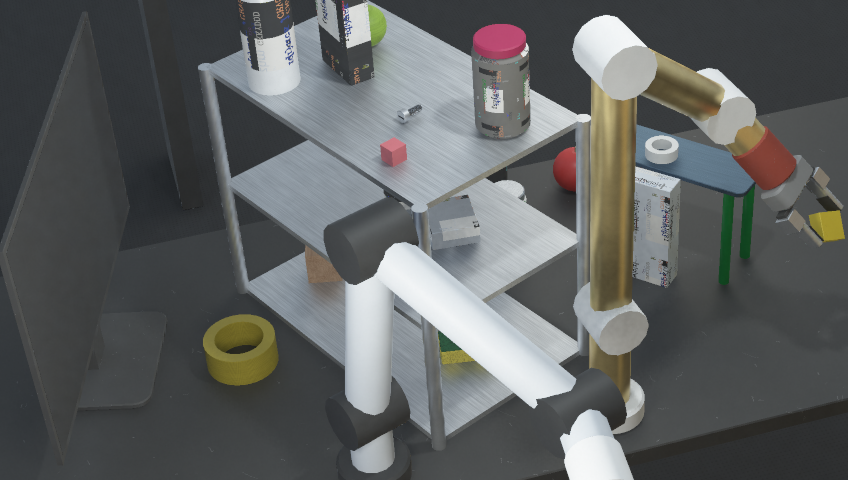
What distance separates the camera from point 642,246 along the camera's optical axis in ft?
8.403

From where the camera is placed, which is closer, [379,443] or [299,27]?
[379,443]

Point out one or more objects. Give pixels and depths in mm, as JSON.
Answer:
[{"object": "box", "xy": [453, 223], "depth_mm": 2342}]

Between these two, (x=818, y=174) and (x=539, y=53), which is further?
(x=539, y=53)

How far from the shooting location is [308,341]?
8.322ft

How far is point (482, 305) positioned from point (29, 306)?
0.607 metres

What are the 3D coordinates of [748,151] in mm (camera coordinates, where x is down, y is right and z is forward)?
(-123, 450, 2240)

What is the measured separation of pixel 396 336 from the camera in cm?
251.8

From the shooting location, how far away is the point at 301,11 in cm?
478.3

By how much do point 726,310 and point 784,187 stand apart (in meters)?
0.333

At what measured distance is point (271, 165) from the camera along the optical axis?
100.20 inches

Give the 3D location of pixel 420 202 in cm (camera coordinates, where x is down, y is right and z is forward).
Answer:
(-4.8, -0.5, 208.5)

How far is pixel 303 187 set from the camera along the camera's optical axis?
2.492 m

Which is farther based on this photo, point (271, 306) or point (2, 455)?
point (271, 306)

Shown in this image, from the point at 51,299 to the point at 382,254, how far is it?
0.538m

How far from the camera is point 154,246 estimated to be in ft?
9.058

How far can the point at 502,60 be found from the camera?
2111 mm

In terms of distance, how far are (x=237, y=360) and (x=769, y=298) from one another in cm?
83.8
